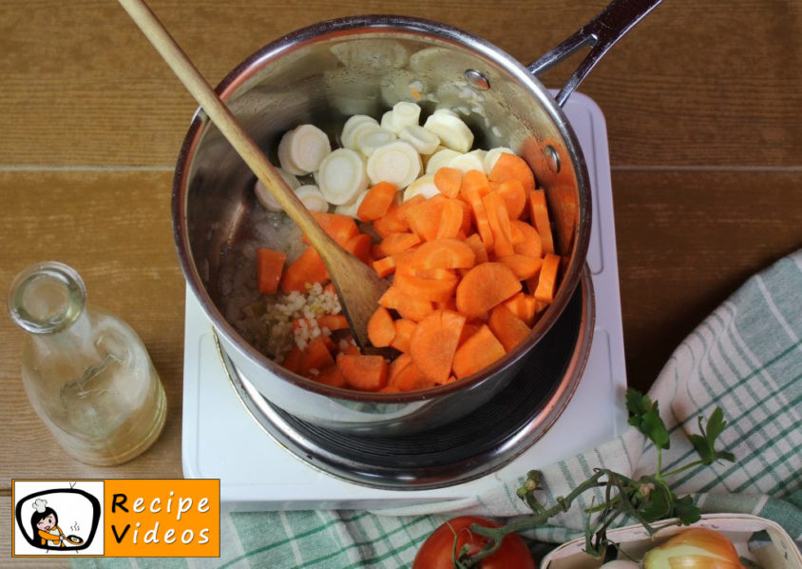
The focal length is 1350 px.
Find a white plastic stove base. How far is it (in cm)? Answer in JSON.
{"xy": [315, 489], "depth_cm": 67.4}
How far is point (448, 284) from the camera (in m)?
0.652
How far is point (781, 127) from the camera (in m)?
0.794
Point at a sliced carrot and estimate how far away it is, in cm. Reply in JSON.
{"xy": [436, 343], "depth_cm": 64.0}
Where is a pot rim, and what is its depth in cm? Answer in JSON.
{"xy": [411, 31], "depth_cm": 64.8}
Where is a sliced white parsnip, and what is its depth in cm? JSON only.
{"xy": [342, 176], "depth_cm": 70.9}
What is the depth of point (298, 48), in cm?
65.0
